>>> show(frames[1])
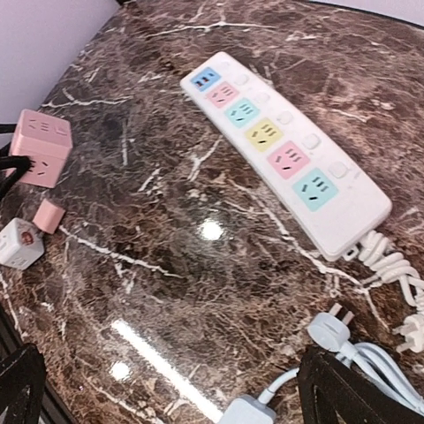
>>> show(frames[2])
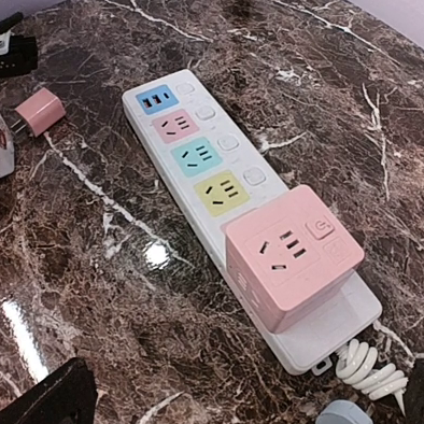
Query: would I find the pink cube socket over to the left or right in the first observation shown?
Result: Left.
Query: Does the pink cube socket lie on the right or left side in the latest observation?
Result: Right.
